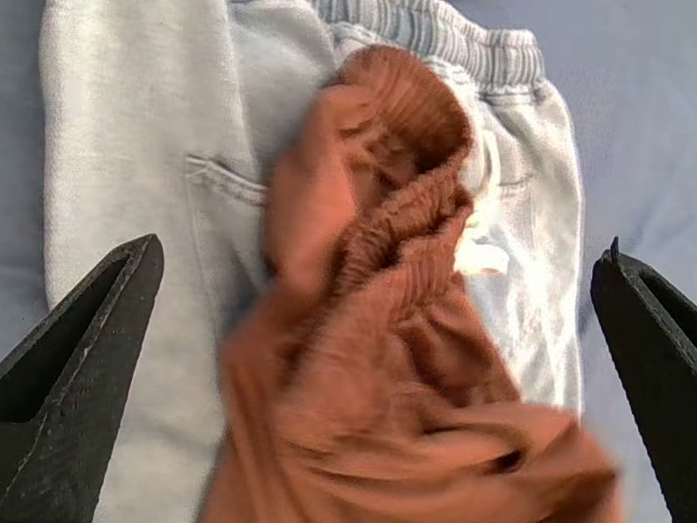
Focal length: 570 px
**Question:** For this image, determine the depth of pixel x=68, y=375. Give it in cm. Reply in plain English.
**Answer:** The distance between the lens and pixel x=68, y=375 is 7.8 cm.

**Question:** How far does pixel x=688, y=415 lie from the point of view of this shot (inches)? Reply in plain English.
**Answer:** The z-distance from the camera to pixel x=688, y=415 is 3.4 in.

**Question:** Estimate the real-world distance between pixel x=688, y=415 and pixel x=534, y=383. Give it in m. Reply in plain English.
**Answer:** The distance separating pixel x=688, y=415 and pixel x=534, y=383 is roughly 0.403 m.

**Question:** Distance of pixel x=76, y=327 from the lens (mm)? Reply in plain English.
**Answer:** From the viewpoint of this photo, pixel x=76, y=327 is 90 mm away.

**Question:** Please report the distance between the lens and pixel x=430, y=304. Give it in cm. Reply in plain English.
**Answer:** The distance between the lens and pixel x=430, y=304 is 27.4 cm.

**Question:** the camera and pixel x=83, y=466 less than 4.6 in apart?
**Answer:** Yes

